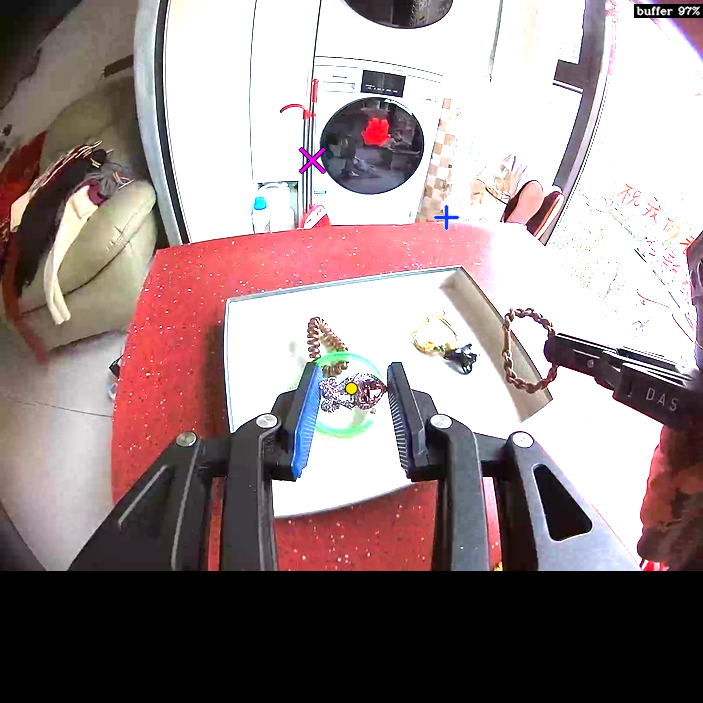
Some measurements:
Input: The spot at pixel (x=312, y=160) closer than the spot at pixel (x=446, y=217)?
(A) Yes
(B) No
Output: (A) Yes
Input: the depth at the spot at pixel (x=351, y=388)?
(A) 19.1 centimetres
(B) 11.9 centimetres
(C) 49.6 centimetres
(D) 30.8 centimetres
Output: (B) 11.9 centimetres
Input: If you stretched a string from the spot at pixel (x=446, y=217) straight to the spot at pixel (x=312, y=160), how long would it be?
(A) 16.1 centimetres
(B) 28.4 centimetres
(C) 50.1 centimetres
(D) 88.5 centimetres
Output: (D) 88.5 centimetres
